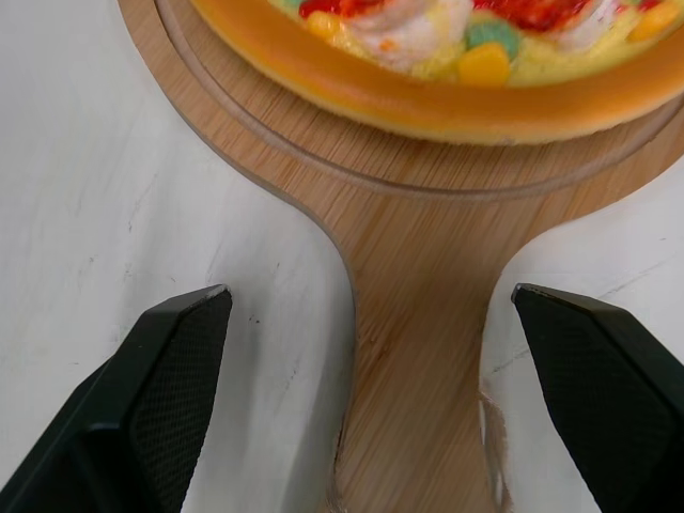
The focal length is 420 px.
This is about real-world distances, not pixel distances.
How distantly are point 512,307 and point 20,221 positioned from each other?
13.0cm

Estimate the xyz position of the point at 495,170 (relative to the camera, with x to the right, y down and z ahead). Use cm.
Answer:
(3.8, -2.2, 10.3)

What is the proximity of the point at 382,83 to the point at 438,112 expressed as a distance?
0.043 feet

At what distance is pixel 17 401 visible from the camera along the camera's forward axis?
0.101 metres

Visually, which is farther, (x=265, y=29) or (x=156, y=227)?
(x=156, y=227)

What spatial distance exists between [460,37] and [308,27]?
0.033 meters

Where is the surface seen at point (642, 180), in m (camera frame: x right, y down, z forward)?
(0.076, -0.020, 0.105)

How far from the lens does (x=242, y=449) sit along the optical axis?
99 mm

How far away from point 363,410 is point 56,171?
102 mm

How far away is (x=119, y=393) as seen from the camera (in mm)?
60

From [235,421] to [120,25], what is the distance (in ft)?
0.379

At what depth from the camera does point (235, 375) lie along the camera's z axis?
103mm

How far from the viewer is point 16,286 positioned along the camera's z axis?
10.7 cm

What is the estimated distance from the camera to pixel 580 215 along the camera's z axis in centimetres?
10.3

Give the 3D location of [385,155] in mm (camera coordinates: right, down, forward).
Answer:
(10, -25, 103)

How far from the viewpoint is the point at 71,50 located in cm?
11.9

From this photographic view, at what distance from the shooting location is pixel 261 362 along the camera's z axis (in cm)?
10.3

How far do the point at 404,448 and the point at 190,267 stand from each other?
0.222 ft

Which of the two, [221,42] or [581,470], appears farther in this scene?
[221,42]

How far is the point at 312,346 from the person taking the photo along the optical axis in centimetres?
10.5

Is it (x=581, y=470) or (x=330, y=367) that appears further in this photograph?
(x=330, y=367)
